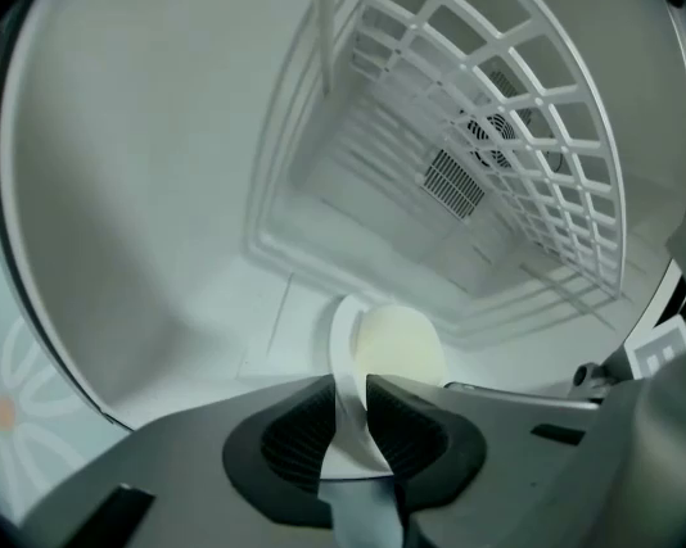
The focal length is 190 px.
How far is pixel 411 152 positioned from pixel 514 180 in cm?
16.3

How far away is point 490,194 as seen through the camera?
209mm

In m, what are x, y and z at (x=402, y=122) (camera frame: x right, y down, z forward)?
(0.061, -0.161, 0.169)

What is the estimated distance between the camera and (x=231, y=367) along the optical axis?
97 mm

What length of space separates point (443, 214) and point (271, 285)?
0.216 metres

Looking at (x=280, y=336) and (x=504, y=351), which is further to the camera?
(x=504, y=351)

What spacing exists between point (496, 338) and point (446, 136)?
0.288 m

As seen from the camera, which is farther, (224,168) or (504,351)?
(504,351)

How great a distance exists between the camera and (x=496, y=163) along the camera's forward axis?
0.187m

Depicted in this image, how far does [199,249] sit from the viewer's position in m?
0.089

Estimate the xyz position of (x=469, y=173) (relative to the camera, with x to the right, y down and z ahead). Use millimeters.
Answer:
(153, -125, 196)

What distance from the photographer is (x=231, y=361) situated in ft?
0.328

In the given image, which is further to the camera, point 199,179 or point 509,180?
point 509,180

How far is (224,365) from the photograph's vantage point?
0.314 ft

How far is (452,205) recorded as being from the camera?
8.54 inches

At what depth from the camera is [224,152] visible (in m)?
0.066

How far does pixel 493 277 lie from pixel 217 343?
1.198 ft

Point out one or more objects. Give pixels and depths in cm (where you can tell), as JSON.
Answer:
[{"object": "fan vent", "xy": [456, 182], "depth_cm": 20.3}, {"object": "white wire shelf", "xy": [508, 141]}, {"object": "white plate", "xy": [384, 344]}]
